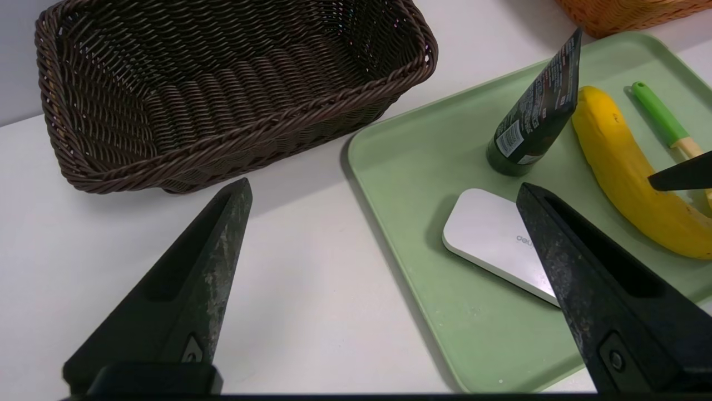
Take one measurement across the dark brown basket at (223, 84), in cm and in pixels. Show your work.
Physical span ≈ 27.9 cm
Opposite edges: (40, 97), (399, 97)
Apparent span = 399 − 40 = 359 px
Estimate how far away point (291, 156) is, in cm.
35.9
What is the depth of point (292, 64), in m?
0.39
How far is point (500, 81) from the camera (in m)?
0.39
